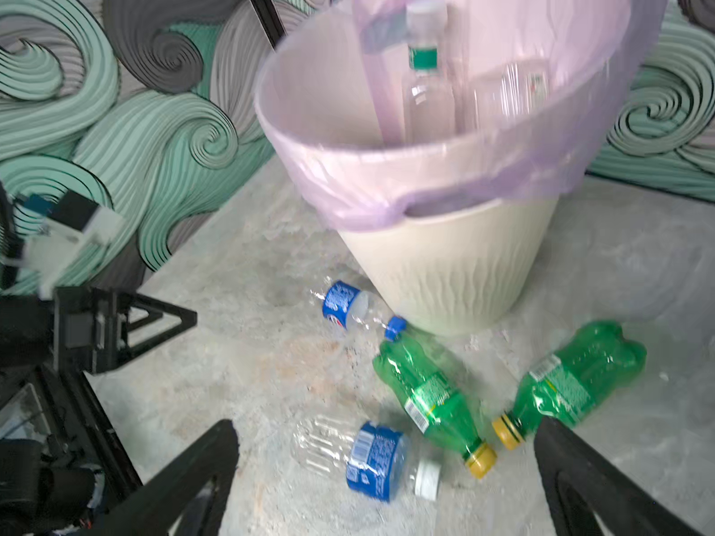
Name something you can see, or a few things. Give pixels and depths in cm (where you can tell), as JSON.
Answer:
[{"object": "white-capped clear bottle", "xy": [376, 458]}, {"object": "blue-capped Pepsi bottle", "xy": [351, 309], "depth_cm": 40.9}]

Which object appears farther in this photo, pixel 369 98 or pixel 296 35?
pixel 369 98

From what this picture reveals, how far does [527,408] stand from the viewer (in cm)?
29.1

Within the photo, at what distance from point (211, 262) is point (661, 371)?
706 millimetres

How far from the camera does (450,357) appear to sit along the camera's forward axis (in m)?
0.38

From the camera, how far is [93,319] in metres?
0.28

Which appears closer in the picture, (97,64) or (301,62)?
(301,62)

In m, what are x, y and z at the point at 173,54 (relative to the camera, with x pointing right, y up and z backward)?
(-0.341, 0.374, -0.593)

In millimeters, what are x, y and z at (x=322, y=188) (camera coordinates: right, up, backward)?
(-20, 45, -185)

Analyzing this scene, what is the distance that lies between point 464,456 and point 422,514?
0.08 m

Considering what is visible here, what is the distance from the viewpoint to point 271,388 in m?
0.44

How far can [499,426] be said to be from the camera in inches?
12.01

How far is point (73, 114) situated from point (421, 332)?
64.6 cm

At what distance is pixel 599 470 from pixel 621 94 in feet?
0.60

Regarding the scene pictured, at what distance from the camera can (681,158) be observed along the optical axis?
37.9cm

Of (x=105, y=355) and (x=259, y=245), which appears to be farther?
(x=259, y=245)

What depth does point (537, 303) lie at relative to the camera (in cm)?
37.9

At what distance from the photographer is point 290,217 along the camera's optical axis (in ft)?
2.03
